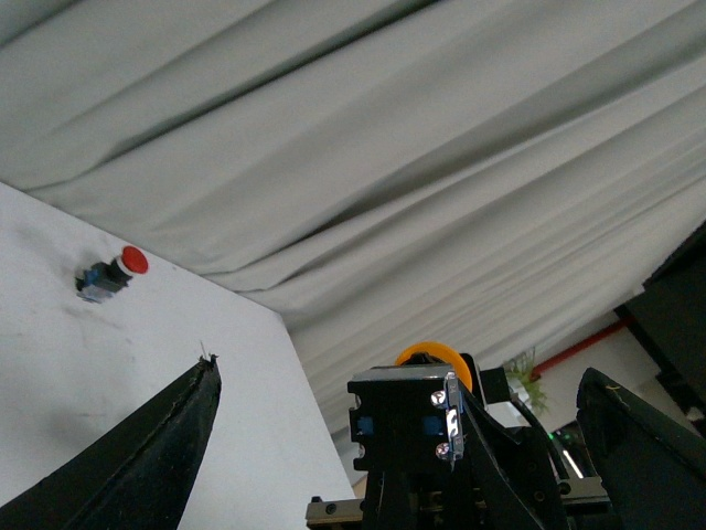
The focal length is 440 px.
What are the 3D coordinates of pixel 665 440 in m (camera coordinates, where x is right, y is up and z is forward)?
(0.055, -0.029, 0.076)

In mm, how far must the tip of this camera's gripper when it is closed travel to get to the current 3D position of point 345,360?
1169

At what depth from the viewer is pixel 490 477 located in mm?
155

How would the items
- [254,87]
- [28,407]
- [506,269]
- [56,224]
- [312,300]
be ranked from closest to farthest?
[28,407]
[254,87]
[56,224]
[312,300]
[506,269]

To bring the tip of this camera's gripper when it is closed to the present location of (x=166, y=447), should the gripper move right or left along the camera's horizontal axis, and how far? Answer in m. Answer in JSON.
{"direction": "left", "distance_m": 0.042}

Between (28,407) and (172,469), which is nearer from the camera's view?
(172,469)

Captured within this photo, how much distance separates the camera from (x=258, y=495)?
2.031ft

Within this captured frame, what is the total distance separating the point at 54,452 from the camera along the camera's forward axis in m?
0.379

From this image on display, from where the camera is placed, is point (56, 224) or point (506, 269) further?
point (506, 269)

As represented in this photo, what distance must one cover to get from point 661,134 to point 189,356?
1061 mm

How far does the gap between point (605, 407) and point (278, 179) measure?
1.926 feet

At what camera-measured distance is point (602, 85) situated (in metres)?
0.739

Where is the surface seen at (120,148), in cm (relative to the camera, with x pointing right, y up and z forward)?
(-26.3, 13.9, 49.4)

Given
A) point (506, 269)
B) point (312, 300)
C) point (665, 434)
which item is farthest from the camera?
point (506, 269)

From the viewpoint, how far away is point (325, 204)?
71.9 centimetres

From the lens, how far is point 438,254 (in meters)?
1.029

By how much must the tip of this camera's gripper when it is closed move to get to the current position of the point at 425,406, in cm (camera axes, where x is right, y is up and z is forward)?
(1.3, -2.0, 3.4)

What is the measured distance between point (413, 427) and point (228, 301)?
0.785 m

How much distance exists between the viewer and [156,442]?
2.90 inches

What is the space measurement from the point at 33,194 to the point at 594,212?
1.199 metres

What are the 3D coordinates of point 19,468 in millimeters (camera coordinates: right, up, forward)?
(-265, -156, 345)

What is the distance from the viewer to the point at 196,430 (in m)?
0.089

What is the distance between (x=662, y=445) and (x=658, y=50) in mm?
878

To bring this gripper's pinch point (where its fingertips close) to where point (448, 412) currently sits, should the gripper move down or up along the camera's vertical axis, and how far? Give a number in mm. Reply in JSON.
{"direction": "down", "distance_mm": 22}

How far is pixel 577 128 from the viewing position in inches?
31.20

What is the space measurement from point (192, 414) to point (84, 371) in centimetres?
45.2
